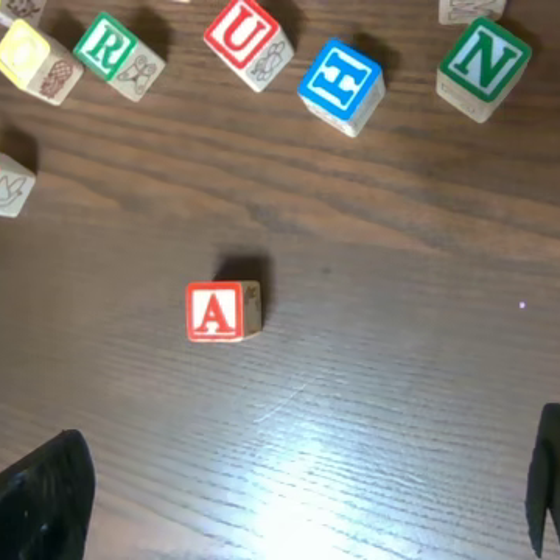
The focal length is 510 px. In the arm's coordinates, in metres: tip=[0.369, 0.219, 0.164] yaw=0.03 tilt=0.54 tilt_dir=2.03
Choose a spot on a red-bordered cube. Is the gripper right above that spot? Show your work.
Red-bordered cube: pixel (221, 302)
Where the gripper would land: (378, 364)
Gap right in the image ≈ -0.073 m
Gap up in the image ≈ 0.031 m
Image right, in the arm's axes = (cos(yaw), sin(yaw)) = (cos(0.03), sin(0.03)) = (1.000, 0.030)
Image up, in the arm's axes = (-sin(yaw), cos(yaw)) = (-0.030, 1.000)
Move = gap right × image right + gap up × image up = -0.073 × (1.000, 0.030) + 0.031 × (-0.030, 1.000) = (-0.074, 0.029) m
Goal = tip + move = (0.369, 0.219) + (-0.074, 0.029) = (0.295, 0.248) m
Distance to move = √((-0.074)² + 0.029²) = 0.079 m
Lined up (within 0.02 m)? 0.079 ≥ 0.02, so no
